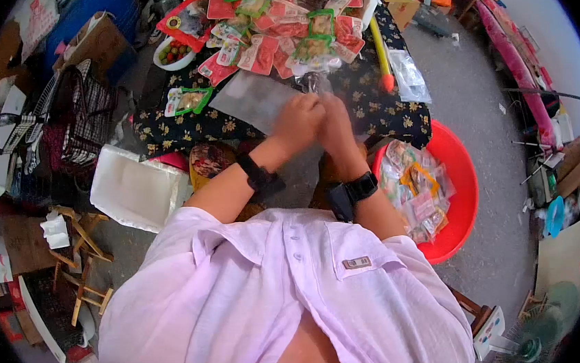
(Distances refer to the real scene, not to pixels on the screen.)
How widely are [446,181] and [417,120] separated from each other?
695mm

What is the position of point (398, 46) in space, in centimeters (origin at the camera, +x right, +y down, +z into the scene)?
(35.2, -43.3, 50.9)

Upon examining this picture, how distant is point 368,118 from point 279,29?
340 millimetres

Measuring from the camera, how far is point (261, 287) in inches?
7.24

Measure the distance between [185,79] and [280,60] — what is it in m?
0.259

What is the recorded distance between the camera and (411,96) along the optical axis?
0.451 meters

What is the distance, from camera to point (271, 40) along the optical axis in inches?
18.66

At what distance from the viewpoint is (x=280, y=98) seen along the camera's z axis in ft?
1.509

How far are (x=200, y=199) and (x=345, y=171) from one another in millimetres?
240

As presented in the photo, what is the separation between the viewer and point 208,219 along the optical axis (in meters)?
0.273

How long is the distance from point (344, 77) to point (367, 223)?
0.366 metres

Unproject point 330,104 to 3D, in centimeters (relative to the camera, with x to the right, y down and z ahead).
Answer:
(6.8, -12.8, 33.1)

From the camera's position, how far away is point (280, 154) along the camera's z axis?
1.125 ft

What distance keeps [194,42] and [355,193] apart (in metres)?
0.522

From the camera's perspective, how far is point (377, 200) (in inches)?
13.31

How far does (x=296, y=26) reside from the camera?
0.463m

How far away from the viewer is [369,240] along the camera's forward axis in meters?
0.268

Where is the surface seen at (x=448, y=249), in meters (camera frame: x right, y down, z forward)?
(0.771, 0.333, 0.771)
